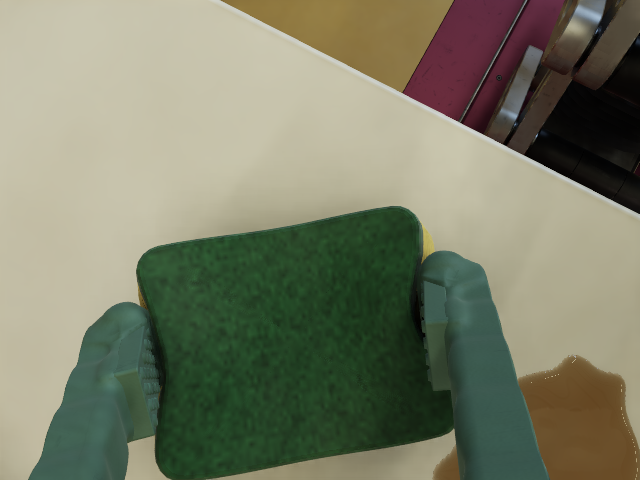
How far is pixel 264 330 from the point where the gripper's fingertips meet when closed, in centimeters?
0.8

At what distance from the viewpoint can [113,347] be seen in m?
0.149

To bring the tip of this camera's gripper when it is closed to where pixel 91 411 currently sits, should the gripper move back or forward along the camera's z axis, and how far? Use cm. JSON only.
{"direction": "back", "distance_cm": 5.2}

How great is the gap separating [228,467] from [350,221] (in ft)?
0.247

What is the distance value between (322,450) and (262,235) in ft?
0.206

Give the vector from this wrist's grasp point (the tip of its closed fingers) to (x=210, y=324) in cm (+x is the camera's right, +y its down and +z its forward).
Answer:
(-2.2, 0.1, -0.6)

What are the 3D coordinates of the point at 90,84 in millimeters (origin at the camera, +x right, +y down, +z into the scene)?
(-90, -61, 234)

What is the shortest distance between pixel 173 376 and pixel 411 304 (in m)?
0.067

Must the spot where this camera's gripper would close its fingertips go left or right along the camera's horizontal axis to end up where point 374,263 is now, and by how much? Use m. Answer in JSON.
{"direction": "right", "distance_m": 0.024}

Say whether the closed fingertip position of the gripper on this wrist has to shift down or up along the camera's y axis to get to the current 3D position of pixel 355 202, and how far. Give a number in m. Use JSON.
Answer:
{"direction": "up", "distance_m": 0.037}

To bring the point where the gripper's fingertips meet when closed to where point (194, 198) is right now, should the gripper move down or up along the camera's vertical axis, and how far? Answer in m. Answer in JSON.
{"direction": "up", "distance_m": 0.038}

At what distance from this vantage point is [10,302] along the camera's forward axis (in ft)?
0.730

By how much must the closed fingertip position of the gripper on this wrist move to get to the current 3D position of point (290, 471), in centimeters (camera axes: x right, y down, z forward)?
(-0.2, 5.9, 3.8)

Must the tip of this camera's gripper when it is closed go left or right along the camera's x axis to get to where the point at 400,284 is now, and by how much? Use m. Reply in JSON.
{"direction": "right", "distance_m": 0.031}

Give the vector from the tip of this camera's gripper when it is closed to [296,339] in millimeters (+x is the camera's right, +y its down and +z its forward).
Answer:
(2, 6, -3)

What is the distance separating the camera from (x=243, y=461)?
0.525 ft

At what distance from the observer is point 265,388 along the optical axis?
0.165 meters

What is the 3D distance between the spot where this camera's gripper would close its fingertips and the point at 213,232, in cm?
6.5

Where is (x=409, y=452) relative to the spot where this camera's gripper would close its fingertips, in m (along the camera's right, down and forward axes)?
(0.040, 0.052, 0.038)

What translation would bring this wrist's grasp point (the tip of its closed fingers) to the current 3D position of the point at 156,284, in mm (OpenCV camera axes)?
(-36, -10, -8)
